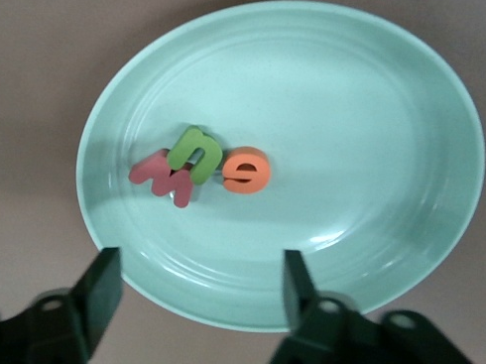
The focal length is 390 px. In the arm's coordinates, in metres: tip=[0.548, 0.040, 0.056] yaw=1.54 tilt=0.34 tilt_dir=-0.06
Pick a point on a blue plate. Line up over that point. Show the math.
Blue plate: at (364, 123)
Going straight down, the gripper lands at: (210, 190)
Offset right in the image ≈ 0.080 m
Offset up in the image ≈ 0.041 m
Image right, in the arm's axes = (cos(yaw), sin(yaw)) = (cos(1.54), sin(1.54)) = (0.031, 1.000)
Image up, in the arm's axes = (-sin(yaw), cos(yaw)) = (-1.000, 0.031)
Move = offset right × image right + offset up × image up = 0.080 × (0.031, 1.000) + 0.041 × (-1.000, 0.031) = (-0.039, 0.081) m
Target = tip + move = (0.548, 0.040) + (-0.039, 0.081) = (0.509, 0.121) m
Distance to move = √((-0.039)² + 0.081²) = 0.090 m
Lined up before moving (within 0.02 m)? 0.090 ≥ 0.02, so no
